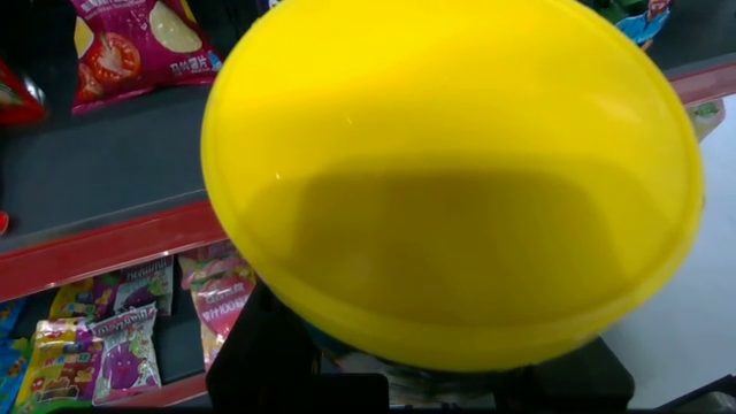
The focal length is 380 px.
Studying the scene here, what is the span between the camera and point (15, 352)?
0.635 metres

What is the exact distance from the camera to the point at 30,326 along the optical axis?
2.192 ft

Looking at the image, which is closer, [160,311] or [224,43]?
[224,43]

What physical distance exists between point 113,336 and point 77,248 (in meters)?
0.422

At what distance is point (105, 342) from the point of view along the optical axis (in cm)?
61.7

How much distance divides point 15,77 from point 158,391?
0.477m

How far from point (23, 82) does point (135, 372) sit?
0.446 m

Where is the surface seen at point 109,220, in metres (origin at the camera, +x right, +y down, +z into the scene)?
(-0.206, 0.008, 0.295)

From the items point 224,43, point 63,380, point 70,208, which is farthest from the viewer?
point 63,380

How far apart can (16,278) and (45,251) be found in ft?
0.115

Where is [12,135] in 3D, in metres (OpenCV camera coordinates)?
(-0.360, -0.076, 0.374)

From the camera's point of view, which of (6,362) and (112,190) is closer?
(112,190)

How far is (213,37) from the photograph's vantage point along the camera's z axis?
44.8 centimetres

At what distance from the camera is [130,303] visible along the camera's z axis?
67.7 cm

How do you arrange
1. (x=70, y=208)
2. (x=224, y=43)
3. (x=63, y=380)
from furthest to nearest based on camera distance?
(x=63, y=380)
(x=224, y=43)
(x=70, y=208)

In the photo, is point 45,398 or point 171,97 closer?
point 171,97

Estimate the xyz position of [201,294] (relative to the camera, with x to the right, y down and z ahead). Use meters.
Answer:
(-0.295, 0.148, 0.657)

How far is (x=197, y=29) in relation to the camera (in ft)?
1.313

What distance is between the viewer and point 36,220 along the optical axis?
0.984 ft

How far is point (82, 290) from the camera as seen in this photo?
2.295ft

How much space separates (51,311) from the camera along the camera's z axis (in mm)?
675

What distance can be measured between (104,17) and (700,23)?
65.5 cm

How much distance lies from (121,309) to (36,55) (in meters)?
0.396
